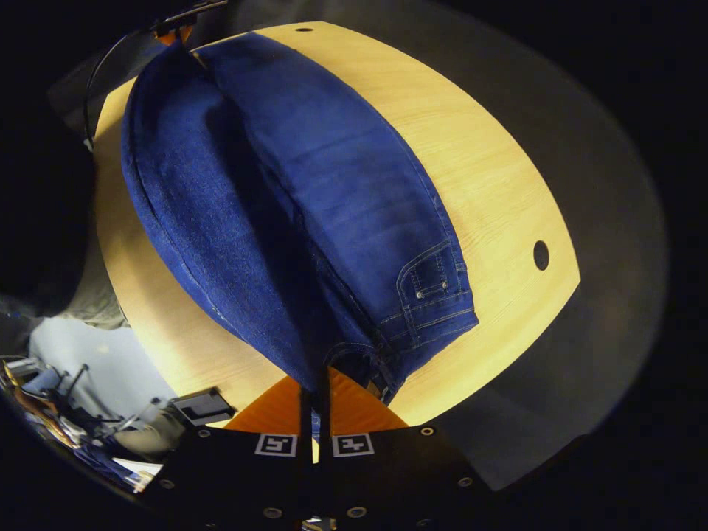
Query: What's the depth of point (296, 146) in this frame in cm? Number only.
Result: 22.6
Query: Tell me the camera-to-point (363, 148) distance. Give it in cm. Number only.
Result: 24.3
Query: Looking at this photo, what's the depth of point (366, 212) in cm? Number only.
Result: 24.4
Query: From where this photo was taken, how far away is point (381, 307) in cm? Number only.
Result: 24.9
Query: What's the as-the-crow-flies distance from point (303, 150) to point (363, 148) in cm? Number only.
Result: 6.9
